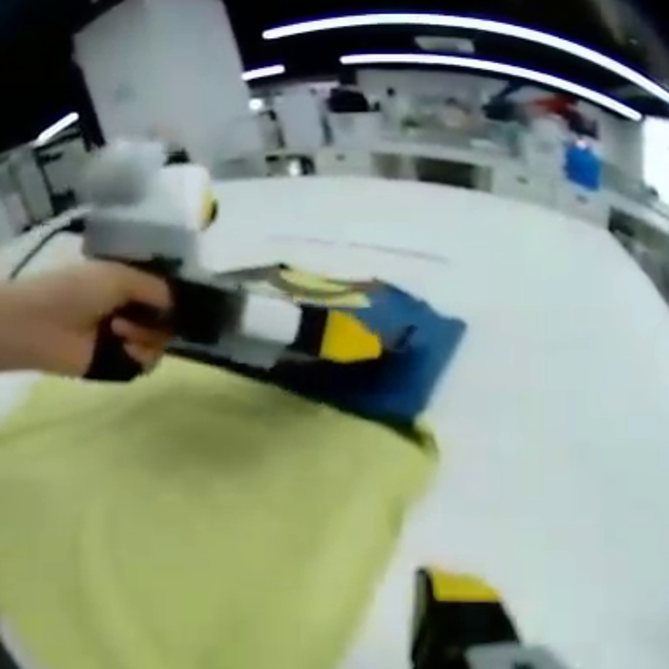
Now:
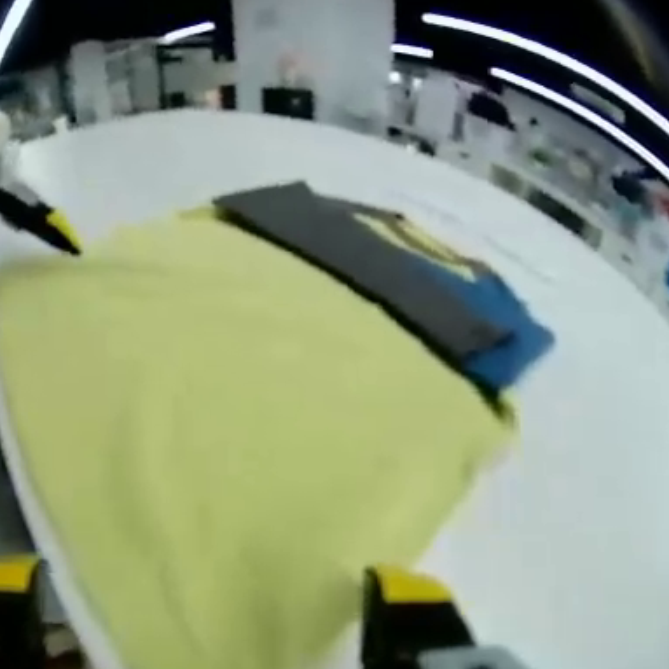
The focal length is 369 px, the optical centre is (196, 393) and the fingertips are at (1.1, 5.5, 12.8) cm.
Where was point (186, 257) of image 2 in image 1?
[92, 394]
